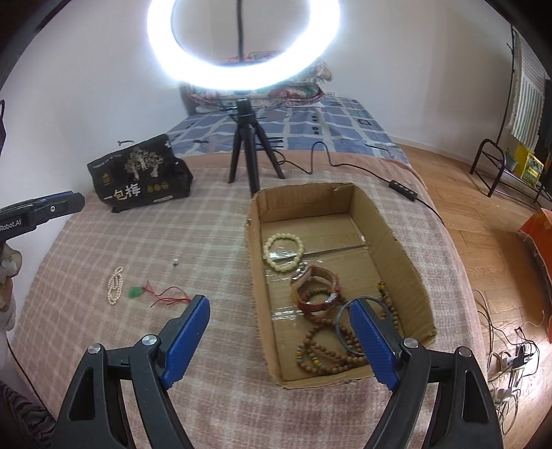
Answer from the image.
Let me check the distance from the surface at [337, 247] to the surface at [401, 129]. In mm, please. 1608 mm
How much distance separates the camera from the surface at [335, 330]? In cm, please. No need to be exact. 21 cm
